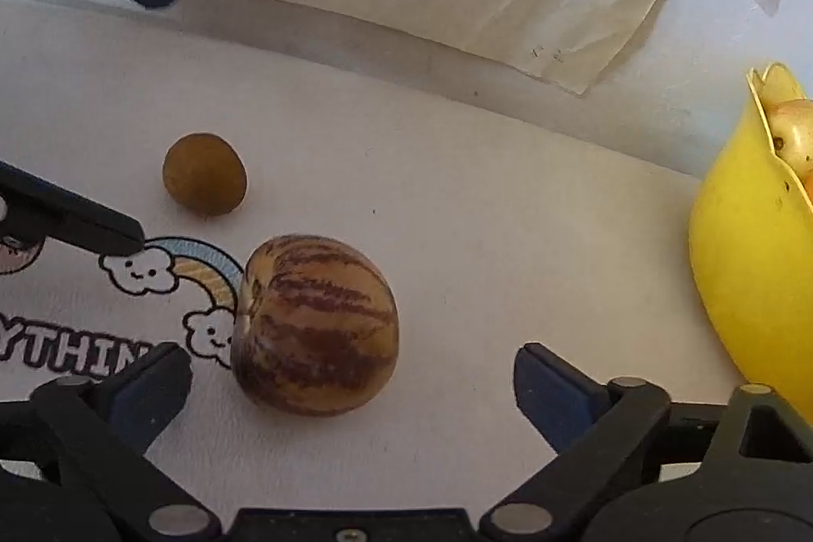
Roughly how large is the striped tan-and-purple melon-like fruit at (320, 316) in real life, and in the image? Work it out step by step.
True span: about 4.7 cm
Opposite edges: (304, 415), (333, 240)
Span in the image = sqrt((333 - 304)^2 + (415 - 240)^2) = 177 px
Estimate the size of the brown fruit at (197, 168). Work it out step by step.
True span: about 3.1 cm
Opposite edges: (173, 144), (236, 207)
Span in the image = sqrt((236 - 173)^2 + (207 - 144)^2) = 89 px
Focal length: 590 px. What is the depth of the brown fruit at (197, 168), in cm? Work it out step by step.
Depth = focal length * true span / span in the image = 590 * 3.1 / 89 = 20.6 cm
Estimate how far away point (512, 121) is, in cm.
30.0
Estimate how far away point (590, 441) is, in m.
0.071
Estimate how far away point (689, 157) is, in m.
0.326
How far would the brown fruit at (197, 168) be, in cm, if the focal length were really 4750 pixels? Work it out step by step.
Depth = focal length * true span / span in the image = 4750 * 3.1 / 89 = 165.4 cm
